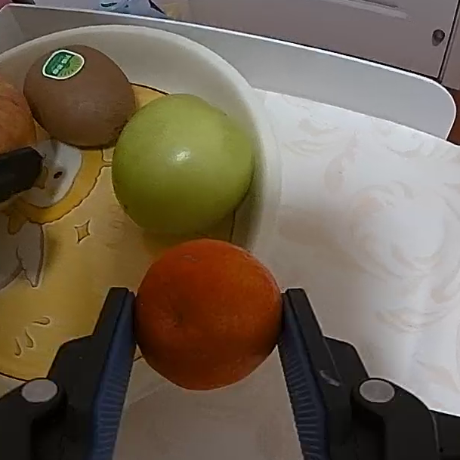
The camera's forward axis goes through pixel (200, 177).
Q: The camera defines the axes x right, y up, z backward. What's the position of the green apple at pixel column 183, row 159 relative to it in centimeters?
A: (-0.7, 0.9, -16.4)
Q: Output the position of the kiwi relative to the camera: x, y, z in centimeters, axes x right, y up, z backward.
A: (-5.7, 4.3, -20.5)
